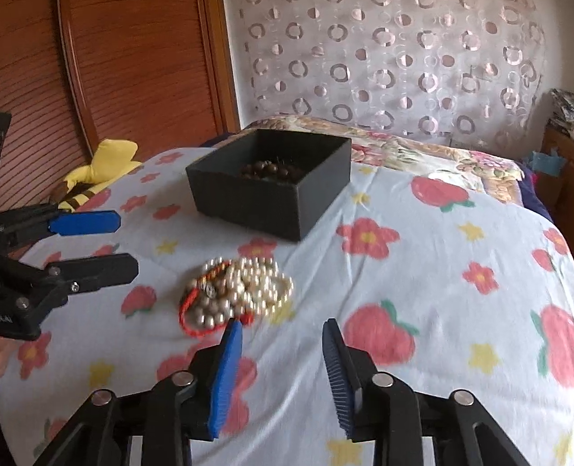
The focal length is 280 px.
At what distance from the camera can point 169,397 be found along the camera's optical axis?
0.201ft

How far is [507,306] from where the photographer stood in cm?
16.1

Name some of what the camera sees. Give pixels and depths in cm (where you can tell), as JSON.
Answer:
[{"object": "flowery bed", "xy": [439, 279], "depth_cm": 19.2}, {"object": "black box", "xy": [269, 180]}]

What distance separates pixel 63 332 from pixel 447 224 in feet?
1.243

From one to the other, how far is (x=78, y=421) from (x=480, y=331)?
0.724 feet

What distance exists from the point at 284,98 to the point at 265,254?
2136 millimetres

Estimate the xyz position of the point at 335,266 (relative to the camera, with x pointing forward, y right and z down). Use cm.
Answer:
(21.4, 3.8, 2.6)

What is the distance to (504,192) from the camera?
796mm

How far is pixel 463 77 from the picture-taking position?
1.377 m

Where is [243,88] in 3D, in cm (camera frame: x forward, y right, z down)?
(212.7, -36.3, -125.4)

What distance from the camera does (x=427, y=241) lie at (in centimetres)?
22.8

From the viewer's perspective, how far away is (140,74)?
32.53 inches

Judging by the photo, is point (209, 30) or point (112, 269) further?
point (209, 30)

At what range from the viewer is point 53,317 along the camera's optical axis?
186 mm

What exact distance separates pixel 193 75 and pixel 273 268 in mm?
1225

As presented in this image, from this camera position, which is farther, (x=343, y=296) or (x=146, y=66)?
(x=146, y=66)

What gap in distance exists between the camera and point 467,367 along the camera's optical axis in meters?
0.132

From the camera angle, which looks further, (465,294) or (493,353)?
(465,294)
